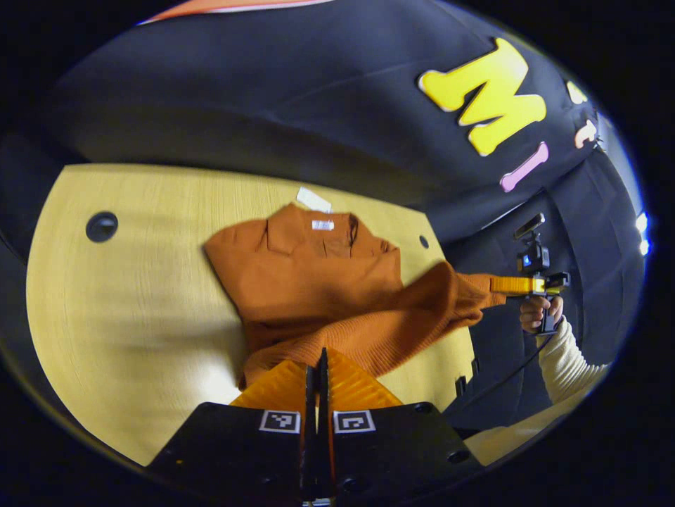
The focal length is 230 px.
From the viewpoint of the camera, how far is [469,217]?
70.4cm

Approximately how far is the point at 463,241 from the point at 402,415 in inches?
35.37

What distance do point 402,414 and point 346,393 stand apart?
3.2cm

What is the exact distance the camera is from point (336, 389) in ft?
0.30

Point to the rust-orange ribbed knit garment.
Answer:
(307, 281)

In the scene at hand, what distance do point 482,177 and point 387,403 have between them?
0.66 metres

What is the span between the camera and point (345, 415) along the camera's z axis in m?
0.06

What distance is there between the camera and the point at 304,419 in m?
0.06

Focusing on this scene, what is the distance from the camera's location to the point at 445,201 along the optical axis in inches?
24.66

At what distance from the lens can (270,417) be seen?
0.06 m

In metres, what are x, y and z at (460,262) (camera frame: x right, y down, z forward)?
(0.557, 0.041, 0.904)

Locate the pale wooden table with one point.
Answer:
(132, 330)

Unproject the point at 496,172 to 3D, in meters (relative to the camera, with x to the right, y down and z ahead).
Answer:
(0.460, -0.262, 0.488)

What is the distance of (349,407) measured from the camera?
7.5 centimetres

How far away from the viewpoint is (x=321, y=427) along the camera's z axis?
2.42 inches
